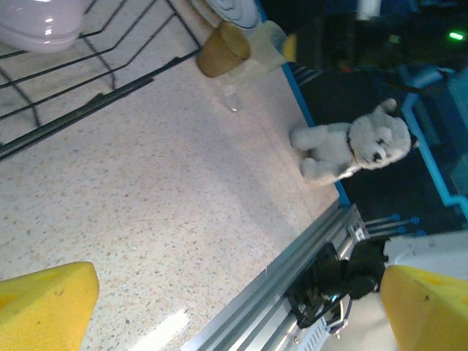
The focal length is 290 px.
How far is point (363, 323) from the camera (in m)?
0.624
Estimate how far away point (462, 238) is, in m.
0.386
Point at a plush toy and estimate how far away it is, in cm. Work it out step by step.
Position in the image: (371, 142)
Opposite edges: (302, 160), (407, 126)
Size in the image = sqrt((407 - 302)^2 + (160 - 126)^2) = 110 px
Real size: about 21.5 cm
Depth = focal length * real size / size in the image = 290 * 21.5 / 110 = 56.7 cm
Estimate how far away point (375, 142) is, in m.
0.535
